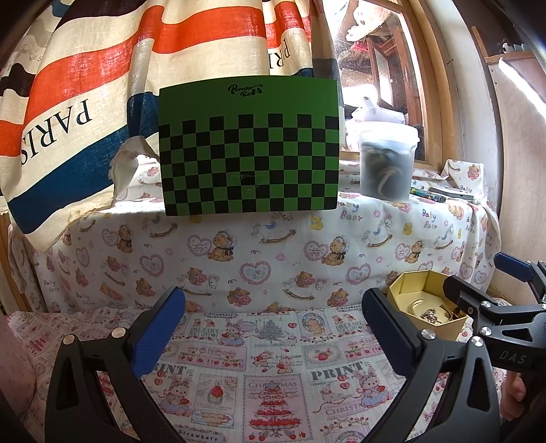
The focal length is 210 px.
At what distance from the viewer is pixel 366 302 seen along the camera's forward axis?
0.098m

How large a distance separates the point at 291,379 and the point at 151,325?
15.4 cm

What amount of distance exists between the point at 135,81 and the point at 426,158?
0.573 meters

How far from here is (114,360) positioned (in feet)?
0.149

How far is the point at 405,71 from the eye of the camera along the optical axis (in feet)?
1.899

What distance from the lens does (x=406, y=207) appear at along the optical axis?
22.7 cm

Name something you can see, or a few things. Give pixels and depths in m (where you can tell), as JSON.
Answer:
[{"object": "striped curtain", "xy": [85, 85]}, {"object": "green checkered box", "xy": [251, 147], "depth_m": 0.176}]

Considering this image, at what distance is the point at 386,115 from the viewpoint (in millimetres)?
379

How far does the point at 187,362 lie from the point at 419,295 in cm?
32.6

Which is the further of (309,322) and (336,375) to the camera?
(309,322)

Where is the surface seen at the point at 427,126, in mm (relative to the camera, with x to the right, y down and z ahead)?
(373, -241, 355)

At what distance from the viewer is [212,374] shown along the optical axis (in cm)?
15.9

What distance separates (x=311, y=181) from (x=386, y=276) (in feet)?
0.593

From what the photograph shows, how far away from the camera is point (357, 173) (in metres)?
0.324

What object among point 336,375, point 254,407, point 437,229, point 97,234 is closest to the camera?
point 254,407

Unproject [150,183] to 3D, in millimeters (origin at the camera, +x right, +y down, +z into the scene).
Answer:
(-205, -74, 307)

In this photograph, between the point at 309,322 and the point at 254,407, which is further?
the point at 309,322

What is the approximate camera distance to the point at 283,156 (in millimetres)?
182
